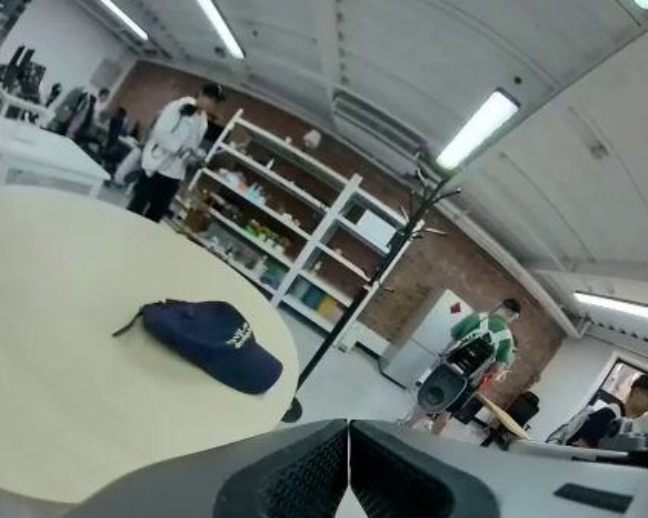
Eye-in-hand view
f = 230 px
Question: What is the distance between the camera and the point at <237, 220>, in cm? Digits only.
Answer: 316.8

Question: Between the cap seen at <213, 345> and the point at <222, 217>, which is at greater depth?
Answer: point at <222, 217>

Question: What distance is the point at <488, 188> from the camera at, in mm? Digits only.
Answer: 2629

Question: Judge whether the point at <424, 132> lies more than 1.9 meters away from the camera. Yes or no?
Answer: Yes.

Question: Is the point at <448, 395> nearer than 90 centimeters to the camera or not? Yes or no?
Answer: No.

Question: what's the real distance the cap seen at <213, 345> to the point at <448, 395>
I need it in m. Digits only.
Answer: 1.910

